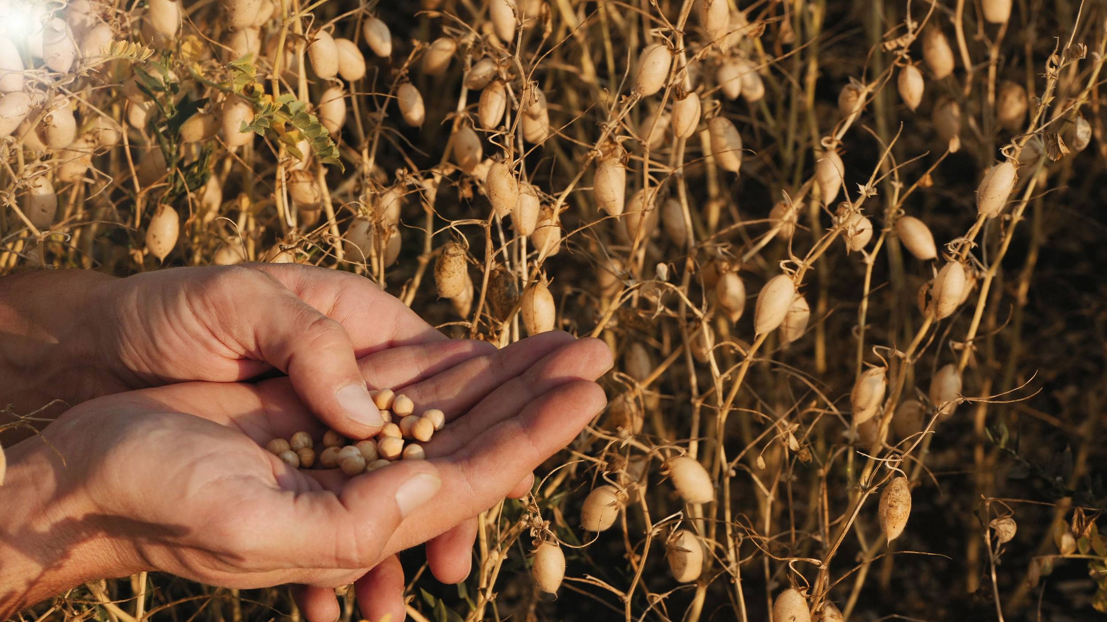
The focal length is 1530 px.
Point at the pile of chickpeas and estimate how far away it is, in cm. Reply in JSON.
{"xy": [370, 448], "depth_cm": 52.0}
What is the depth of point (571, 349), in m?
0.53
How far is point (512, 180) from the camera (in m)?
0.53
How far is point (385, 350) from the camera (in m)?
0.58
